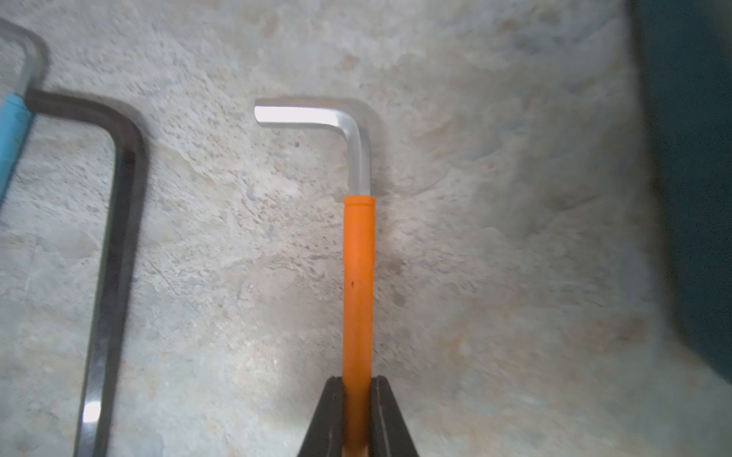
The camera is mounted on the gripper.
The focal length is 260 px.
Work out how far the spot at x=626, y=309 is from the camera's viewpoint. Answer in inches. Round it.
4 in

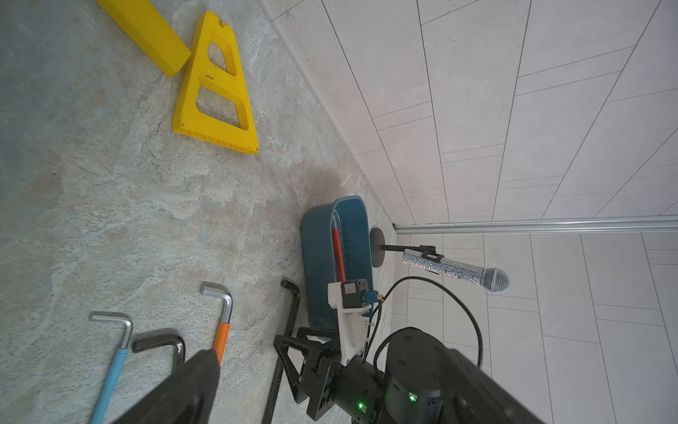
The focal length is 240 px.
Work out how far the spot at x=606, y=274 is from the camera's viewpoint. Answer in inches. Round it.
26 in

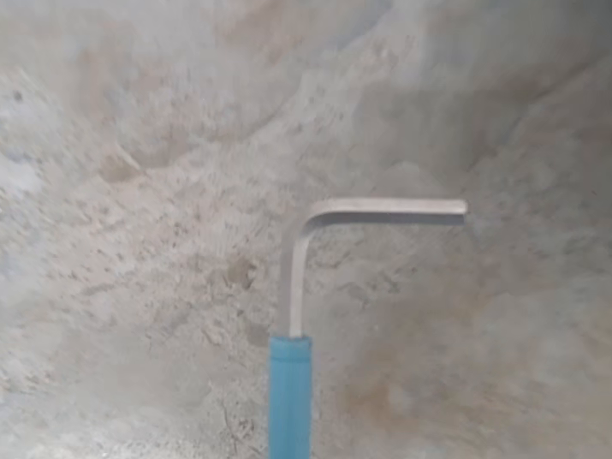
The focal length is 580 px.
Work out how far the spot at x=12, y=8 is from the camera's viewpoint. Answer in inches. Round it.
5 in

